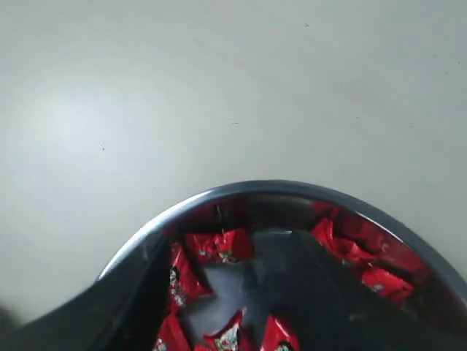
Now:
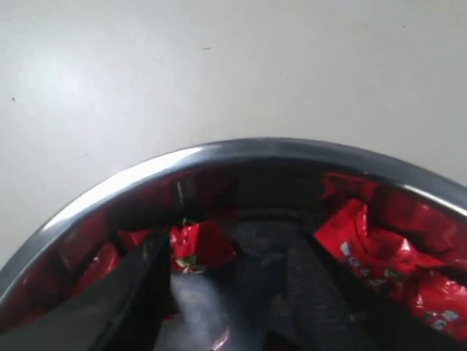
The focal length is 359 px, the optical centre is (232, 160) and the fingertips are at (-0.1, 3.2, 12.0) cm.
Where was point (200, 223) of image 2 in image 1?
[235, 230]
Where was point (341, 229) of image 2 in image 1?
[318, 235]
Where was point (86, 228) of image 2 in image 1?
[165, 231]
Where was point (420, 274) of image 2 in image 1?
[363, 264]
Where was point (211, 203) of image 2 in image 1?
[238, 220]
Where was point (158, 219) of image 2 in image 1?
[206, 228]
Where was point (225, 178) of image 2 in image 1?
[248, 203]
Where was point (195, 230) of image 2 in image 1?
[232, 234]
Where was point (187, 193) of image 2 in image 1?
[223, 212]
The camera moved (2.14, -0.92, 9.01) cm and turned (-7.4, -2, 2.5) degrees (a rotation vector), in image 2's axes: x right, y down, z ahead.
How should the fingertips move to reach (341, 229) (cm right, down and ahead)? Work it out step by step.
Same point in image 1: (318, 235)
Lens distortion: small
With the camera's turn undone = (318, 235) rotated by (7.4, 2, -2.5) degrees = (332, 184)
Parallax in y = 184 - 229 = -45 px
Pixels from centre = 184 - 160 = 24 px
Depth = (focal length * move down - pixels from centre * move ahead) / parallax = (359 * (-0.92) - 24 * 9.01) / (-45) = (-330.28 - 216.24) / (-45) = -546.52 / (-45) = 12.1 cm
Right of the camera = (x - centre x) * depth / focal length = (341 - 232) * 12.1 / 359 = 3.7 cm
Down from the camera = (y - centre y) * depth / focal length = (229 - 160) * 12.1 / 359 = 2.3 cm
From the fingertips = (right, down, depth) - fingertips = (3.7, 2.3, 12.1) - (-0.1, 3.2, 12.0) = (3.8, -0.9, 0.1) cm
Would the fingertips close on that exact spot? maybe
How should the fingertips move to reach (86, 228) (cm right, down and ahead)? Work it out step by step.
Same point in image 1: (165, 231)
Lens distortion: small
With the camera's turn undone = (165, 231) rotated by (7.4, 2, -2.5) degrees = (181, 186)
Parallax in x = 181 - 86 = 95 px
Pixels from centre = 181 - 232 = -51 px
Depth = (focal length * move right - pixels from centre * move ahead) / parallax = (359 * 2.14 - (-51) * 9.01) / 95 = (768.26 - (-459.51)) / 95 = 1227.77 / 95 = 12.9 cm
Right of the camera = (x - centre x) * depth / focal length = (86 - 232) * 12.9 / 359 = -5.2 cm
Down from the camera = (y - centre y) * depth / focal length = (228 - 160) * 12.9 / 359 = 2.4 cm
From the fingertips = (right, down, depth) - fingertips = (-5.2, 2.4, 12.9) - (-0.1, 3.2, 12.0) = (-5.1, -0.8, 0.9) cm
Would the fingertips close on that exact spot? no
